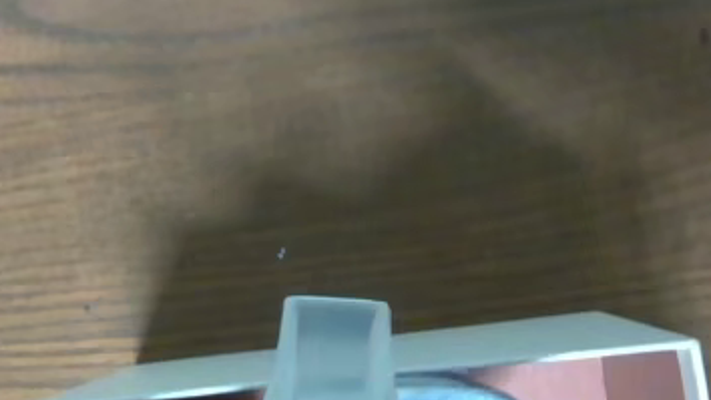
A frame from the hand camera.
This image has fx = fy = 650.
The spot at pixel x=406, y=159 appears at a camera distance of 27 centimeters.
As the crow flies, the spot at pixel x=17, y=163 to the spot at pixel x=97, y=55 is 6 centimeters.
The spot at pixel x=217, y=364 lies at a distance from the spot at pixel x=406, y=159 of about 11 centimeters.
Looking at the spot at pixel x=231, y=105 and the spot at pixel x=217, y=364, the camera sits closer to the spot at pixel x=217, y=364.
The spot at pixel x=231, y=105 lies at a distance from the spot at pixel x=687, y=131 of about 18 centimeters.
